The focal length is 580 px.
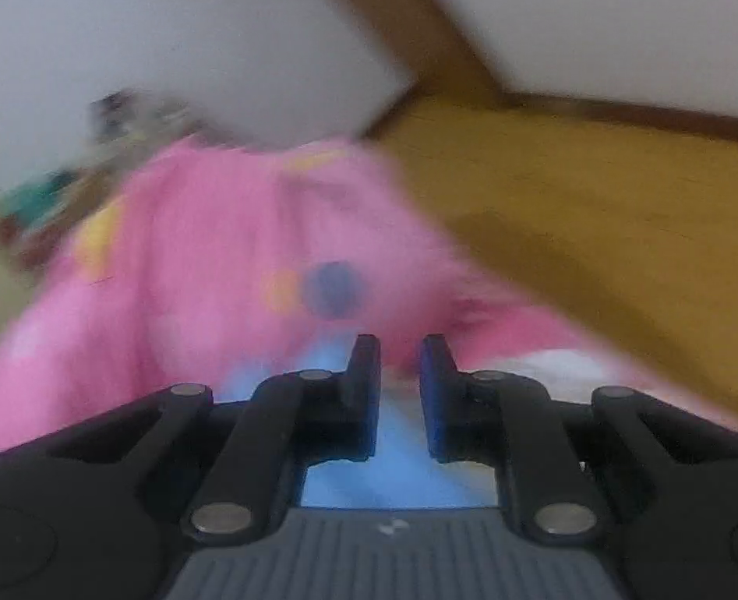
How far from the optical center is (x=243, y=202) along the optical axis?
49.0cm

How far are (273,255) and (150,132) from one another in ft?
6.013

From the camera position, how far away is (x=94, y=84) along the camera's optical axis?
82.52 inches

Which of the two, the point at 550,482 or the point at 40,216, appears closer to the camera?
the point at 550,482

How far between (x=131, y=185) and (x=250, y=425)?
1.651ft

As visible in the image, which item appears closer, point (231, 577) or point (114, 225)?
point (231, 577)

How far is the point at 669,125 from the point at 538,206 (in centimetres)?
37.2

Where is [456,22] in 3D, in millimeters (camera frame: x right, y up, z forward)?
(268, 851, 1635)

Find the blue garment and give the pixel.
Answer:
(374, 481)

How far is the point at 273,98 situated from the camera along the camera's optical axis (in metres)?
2.358

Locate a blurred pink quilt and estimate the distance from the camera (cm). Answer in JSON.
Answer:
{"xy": [196, 279], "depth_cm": 46.1}

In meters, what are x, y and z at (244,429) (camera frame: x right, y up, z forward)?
(-0.018, -0.019, 0.080)

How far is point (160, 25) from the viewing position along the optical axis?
209.8cm

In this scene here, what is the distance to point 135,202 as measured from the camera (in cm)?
50.2

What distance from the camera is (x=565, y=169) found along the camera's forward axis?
134.7 centimetres

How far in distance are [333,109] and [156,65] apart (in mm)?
804

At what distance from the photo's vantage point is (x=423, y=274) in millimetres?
481

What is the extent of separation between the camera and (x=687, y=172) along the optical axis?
1.040m

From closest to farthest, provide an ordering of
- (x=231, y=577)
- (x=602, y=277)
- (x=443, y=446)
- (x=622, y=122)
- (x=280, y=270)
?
(x=231, y=577) → (x=443, y=446) → (x=280, y=270) → (x=602, y=277) → (x=622, y=122)
